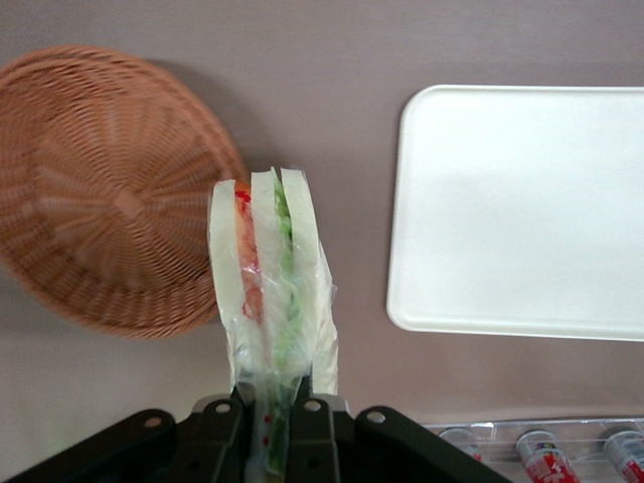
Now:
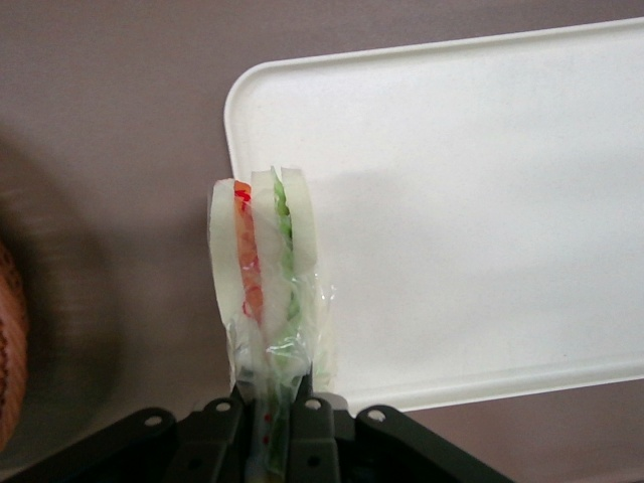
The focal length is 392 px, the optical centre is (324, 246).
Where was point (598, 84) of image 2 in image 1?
out of view
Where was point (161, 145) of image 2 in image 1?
[352, 129]
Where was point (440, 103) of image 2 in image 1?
[551, 127]
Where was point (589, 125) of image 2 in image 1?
out of view
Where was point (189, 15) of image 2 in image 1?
[392, 45]
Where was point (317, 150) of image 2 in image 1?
[457, 148]
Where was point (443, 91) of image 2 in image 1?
[555, 118]
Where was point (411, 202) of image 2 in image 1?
[512, 192]
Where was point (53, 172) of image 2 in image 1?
[277, 138]
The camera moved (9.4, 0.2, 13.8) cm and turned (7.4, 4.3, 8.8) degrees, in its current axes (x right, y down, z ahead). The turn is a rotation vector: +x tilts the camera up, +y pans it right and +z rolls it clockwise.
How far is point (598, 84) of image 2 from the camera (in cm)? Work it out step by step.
Same point in image 1: out of view, so can't triangulate
Estimated depth ~ 26.5 cm
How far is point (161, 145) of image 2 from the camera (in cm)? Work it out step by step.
Same point in image 1: (352, 129)
Lens distortion: small
With the camera's turn undone = (352, 129) rotated by (-7.4, -4.3, -8.8) degrees = (308, 182)
Parallax in x = 308 - 161 = 147 px
Pixels from centre = 308 - 324 = -16 px
Depth = (focal length * move right - pixels from centre * move ahead) / parallax = (392 * 9.4 - (-16) * 13.8) / 147 = (3684.8 - (-220.8)) / 147 = 3905.6 / 147 = 26.6 cm
